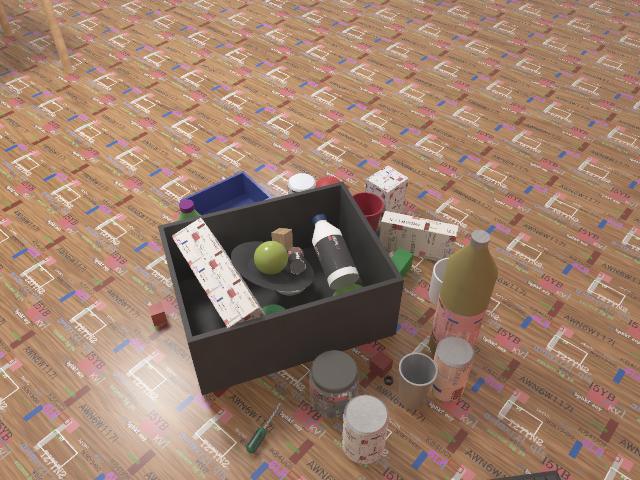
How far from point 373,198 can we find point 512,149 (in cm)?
51.2

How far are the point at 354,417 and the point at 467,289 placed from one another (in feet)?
0.93

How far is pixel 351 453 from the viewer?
1.01 m

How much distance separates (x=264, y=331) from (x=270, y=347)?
0.05m

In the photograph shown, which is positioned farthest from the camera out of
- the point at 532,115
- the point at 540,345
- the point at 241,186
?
the point at 532,115

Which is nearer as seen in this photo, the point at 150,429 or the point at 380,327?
the point at 150,429

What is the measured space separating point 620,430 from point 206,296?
839 millimetres

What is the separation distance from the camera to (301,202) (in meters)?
1.28

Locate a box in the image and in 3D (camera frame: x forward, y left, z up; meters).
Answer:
(217,274), at (1.056, 0.181, -0.061)

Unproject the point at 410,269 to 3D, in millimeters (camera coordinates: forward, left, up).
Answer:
(1340, -203, -66)

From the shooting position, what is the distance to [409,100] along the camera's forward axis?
1.83 meters

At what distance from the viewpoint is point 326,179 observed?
144.9 centimetres

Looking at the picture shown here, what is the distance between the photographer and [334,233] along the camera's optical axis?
1.19 m

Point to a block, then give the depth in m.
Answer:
(380,364), 1.128 m

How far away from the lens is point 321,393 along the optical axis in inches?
40.63

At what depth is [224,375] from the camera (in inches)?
43.25

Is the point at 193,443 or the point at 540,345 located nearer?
the point at 193,443

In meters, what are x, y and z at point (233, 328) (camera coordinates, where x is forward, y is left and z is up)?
(1.017, 0.147, -0.151)

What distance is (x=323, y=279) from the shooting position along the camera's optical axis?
1.31 meters
